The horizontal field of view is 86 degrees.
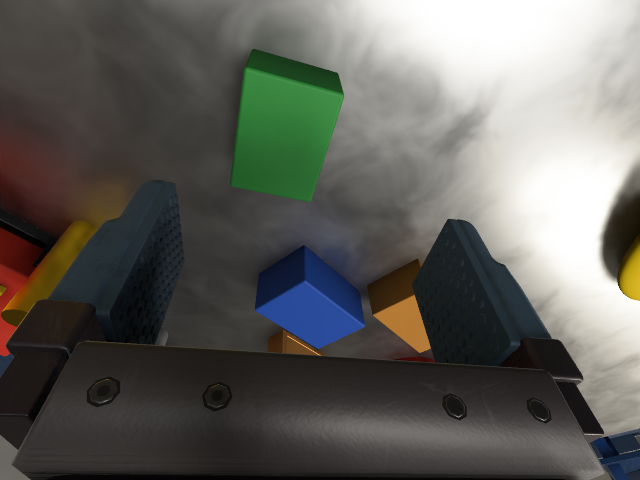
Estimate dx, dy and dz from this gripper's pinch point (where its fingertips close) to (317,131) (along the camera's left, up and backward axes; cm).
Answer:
(-0.2, 6.4, -6.9)

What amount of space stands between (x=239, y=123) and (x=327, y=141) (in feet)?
0.170

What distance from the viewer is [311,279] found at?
29.0cm

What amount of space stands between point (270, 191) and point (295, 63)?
0.079 m

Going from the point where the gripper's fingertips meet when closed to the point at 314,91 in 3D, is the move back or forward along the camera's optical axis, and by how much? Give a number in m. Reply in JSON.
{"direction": "forward", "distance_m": 0.054}

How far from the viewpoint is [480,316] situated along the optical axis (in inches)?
3.93

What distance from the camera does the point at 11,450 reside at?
8.094 feet

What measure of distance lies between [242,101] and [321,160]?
0.057 metres

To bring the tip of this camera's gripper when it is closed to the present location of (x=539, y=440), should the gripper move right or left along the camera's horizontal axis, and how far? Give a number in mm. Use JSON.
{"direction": "right", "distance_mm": 43}

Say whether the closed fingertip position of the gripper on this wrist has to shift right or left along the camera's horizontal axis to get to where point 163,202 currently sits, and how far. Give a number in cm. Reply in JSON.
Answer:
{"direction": "left", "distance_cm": 4.3}

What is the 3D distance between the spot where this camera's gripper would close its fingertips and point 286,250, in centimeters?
19.0

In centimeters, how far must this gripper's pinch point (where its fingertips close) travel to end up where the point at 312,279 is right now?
16.4

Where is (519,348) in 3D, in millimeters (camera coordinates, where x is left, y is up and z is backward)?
(-51, -28, -88)

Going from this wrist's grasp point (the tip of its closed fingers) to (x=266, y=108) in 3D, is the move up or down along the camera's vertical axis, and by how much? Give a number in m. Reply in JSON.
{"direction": "up", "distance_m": 0.073}

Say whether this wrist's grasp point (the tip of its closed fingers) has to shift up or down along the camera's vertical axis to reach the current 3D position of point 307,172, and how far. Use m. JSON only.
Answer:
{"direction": "up", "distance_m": 0.043}

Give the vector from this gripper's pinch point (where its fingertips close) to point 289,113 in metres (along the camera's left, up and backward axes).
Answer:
(0.014, 0.071, -0.061)

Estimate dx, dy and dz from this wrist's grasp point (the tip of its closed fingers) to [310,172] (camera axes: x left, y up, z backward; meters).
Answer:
(0.003, 0.043, -0.087)

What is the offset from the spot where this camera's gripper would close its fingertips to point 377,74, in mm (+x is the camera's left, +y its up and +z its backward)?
(-40, 106, -88)

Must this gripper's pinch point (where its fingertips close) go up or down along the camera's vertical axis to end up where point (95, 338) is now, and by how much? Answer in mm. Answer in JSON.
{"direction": "down", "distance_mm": 21}

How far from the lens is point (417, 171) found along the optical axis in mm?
268
